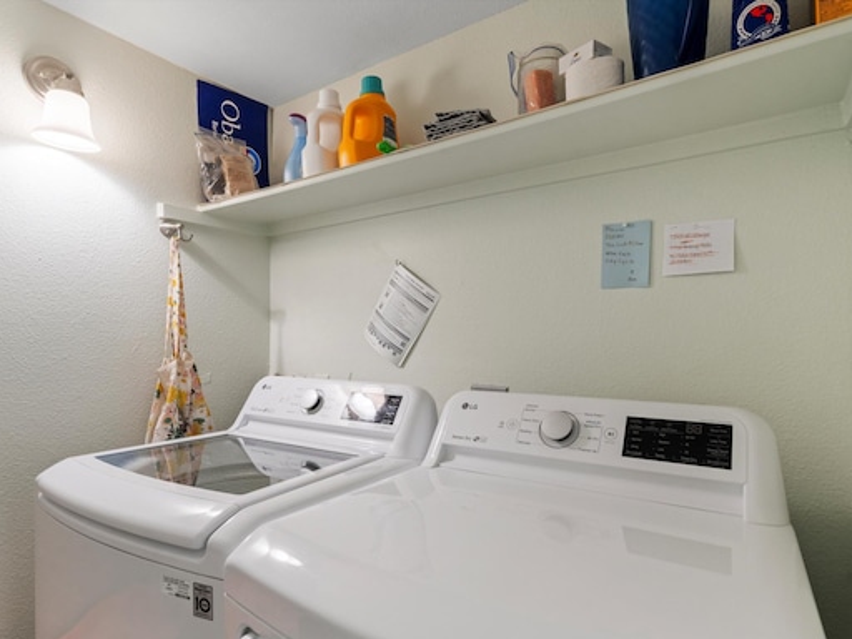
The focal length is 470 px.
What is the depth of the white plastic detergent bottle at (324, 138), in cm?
146.3
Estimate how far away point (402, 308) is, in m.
1.524
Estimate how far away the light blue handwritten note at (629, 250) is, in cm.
115.2
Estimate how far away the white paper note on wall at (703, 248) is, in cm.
106.6
